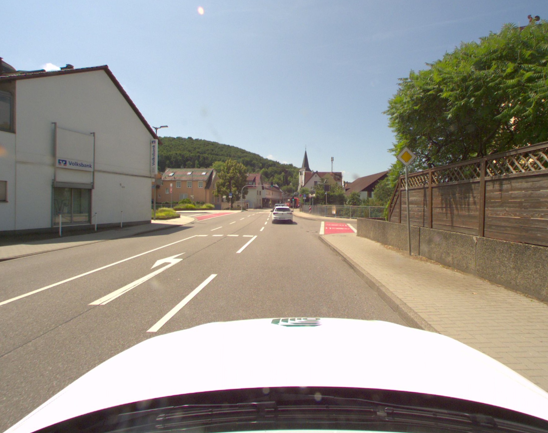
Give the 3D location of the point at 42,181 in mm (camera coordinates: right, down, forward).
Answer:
(-11179, -1708, 15316)

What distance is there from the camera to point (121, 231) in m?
17.6

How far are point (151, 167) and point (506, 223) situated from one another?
71.5 ft

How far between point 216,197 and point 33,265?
64.6m

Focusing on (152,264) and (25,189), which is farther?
(25,189)

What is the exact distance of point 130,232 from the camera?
16395mm

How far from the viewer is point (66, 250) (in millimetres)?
10522

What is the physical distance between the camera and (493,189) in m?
5.28

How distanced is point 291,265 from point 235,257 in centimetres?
195

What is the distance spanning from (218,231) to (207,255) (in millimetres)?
8319

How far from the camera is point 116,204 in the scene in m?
19.5

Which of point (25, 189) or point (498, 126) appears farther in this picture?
point (25, 189)

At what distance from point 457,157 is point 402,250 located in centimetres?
313

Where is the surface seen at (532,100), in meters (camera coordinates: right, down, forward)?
(3.93, -1.73, 4.26)

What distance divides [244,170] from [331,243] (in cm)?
5569

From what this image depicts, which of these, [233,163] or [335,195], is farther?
[233,163]

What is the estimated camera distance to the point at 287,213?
2438cm

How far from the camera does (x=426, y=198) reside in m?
7.77

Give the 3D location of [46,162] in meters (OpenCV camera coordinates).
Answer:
(-11.15, -2.63, 15.47)

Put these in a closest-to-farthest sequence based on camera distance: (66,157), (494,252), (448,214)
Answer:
(494,252)
(448,214)
(66,157)

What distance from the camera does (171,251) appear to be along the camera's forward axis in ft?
33.2

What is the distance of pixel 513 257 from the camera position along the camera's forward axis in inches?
186

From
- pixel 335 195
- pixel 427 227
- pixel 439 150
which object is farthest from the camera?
pixel 335 195
